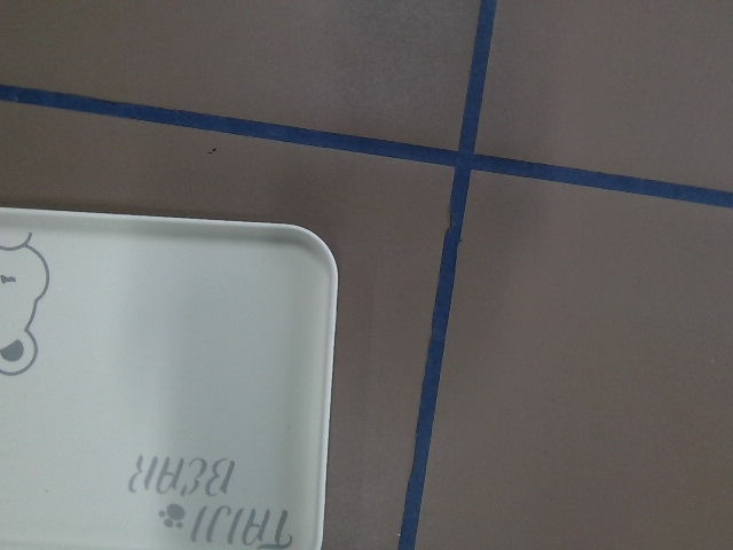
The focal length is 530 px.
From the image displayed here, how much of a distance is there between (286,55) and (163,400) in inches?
9.17

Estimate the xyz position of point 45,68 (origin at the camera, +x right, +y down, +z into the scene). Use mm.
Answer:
(-206, -131, 336)

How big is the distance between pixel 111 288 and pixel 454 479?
0.249 m

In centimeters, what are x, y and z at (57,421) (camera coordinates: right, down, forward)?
(-19.6, 9.4, 33.4)

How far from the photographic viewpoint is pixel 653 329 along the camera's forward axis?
341 millimetres

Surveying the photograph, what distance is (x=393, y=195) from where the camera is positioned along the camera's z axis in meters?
0.339

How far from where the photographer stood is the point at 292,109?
338mm

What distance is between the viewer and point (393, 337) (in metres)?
0.338

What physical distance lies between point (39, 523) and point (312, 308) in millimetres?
220

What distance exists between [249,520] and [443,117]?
0.936ft

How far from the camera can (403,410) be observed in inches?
13.31

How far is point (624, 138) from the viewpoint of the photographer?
34.1 cm

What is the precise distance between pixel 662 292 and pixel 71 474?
39.5 centimetres

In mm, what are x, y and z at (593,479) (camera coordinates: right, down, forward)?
(145, 133, 340)

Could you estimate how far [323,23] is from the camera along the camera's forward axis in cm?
33.9

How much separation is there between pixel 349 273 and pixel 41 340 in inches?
7.86

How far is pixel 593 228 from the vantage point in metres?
0.340

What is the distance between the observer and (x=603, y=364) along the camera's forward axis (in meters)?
0.340
